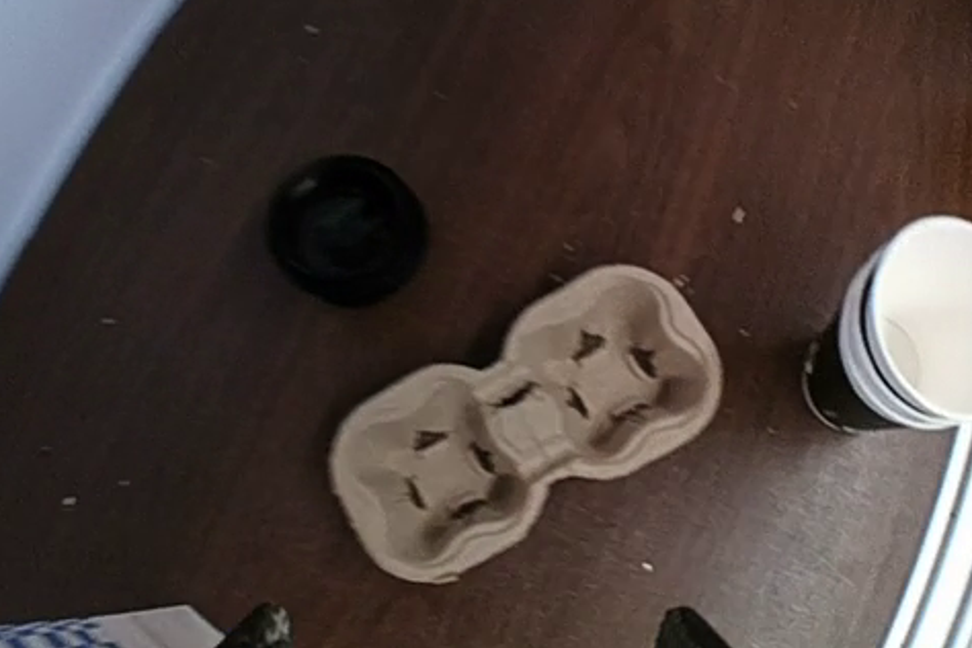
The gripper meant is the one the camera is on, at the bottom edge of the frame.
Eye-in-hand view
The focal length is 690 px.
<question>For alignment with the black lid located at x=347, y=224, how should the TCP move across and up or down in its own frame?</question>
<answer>left 7.9 cm and down 5.2 cm</answer>
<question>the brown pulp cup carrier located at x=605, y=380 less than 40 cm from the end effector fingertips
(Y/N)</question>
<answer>Y</answer>
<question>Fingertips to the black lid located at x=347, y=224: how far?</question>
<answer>34.8 cm</answer>
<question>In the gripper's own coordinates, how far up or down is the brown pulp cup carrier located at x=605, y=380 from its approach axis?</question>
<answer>down 12.8 cm</answer>
